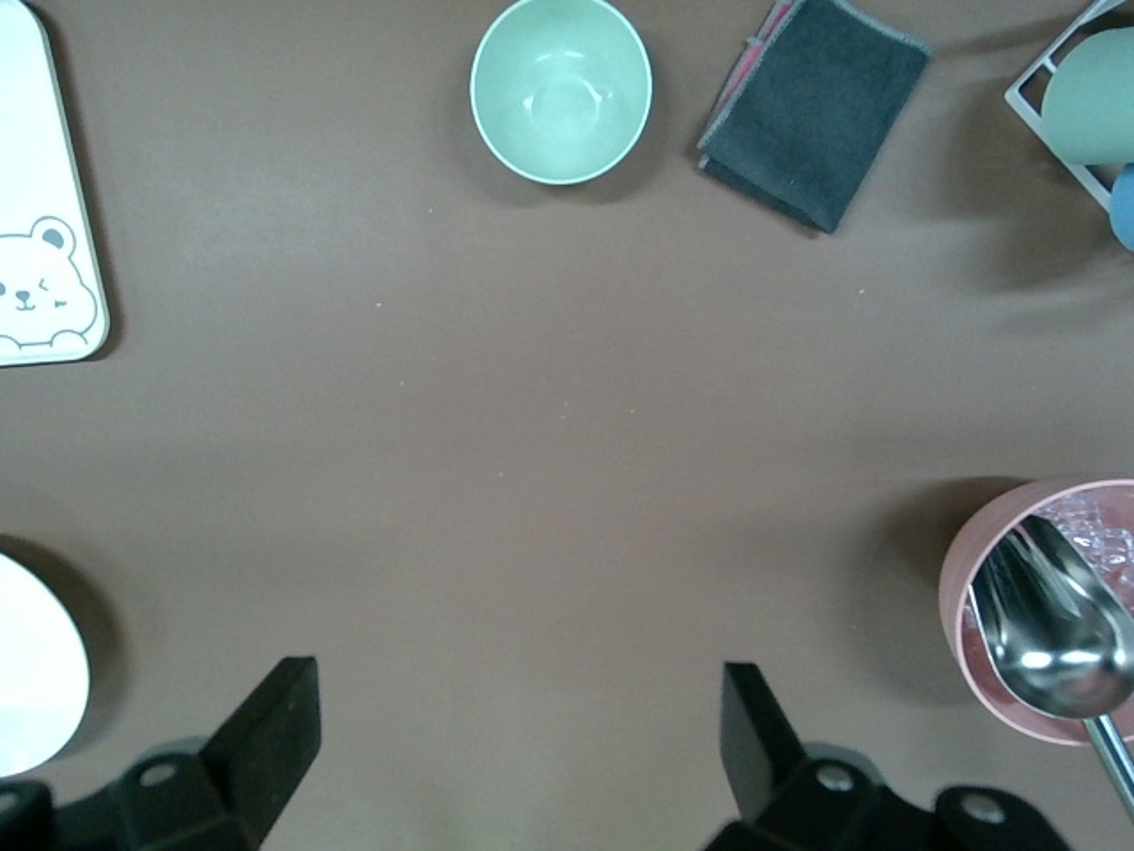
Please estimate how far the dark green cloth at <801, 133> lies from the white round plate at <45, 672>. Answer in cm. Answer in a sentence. It's about 75.8 cm.
